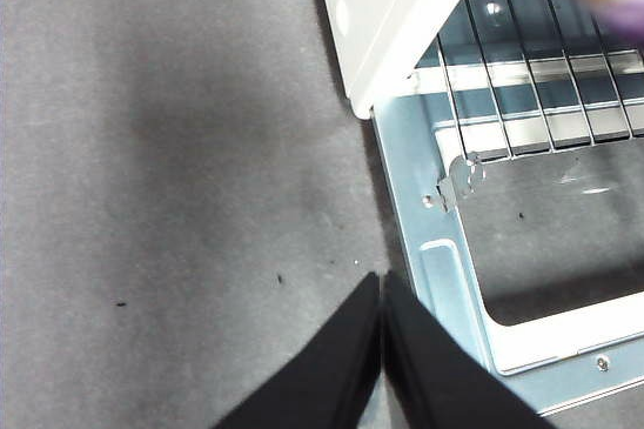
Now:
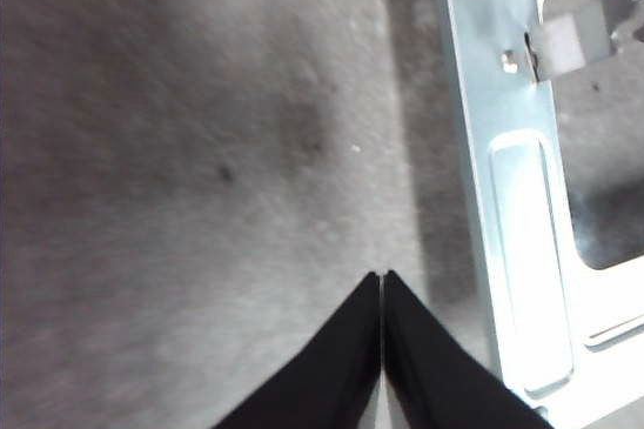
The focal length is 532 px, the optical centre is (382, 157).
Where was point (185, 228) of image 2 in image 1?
[257, 310]
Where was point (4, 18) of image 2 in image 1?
[173, 203]
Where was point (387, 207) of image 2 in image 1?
hidden
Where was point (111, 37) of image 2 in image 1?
[222, 208]
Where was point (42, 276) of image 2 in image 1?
[183, 336]
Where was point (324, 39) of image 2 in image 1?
[335, 200]
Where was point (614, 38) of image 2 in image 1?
[469, 183]
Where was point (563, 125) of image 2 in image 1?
[498, 241]
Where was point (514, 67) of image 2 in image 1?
[431, 204]
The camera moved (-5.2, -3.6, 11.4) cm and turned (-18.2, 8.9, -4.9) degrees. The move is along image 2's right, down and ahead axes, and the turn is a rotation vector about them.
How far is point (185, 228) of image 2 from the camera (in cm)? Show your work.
In image 1: (257, 310)
Lens distortion: small
Without the rotation = (257, 310) rotated by (18.2, -8.9, 4.9) degrees = (166, 125)
Disparity in y = 125 − 228 = -103 px
Pixels from centre = 125 − 157 = -32 px
Depth = (focal length × move down − pixels from centre × move ahead) ÷ disparity = (532 × (-3.6) − (-32) × 11.4) ÷ (-103) = (-1915.2 − (-364.8)) ÷ (-103) = -1550.4 ÷ (-103) = 15.1 cm
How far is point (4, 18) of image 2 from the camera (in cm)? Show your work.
In image 1: (173, 203)
Lens distortion: small
Without the rotation = (173, 203) rotated by (18.2, -8.9, 4.9) degrees = (66, 4)
Disparity in x = 66 − 4 = 62 px
Pixels from centre = 66 − 382 = -316 px
Depth = (focal length × move right − pixels from centre × move ahead) ÷ disparity = (532 × (-5.2) − (-316) × 11.4) ÷ 62 = (-2766.4 − (-3602.4)) ÷ 62 = 836 ÷ 62 = 13.5 cm
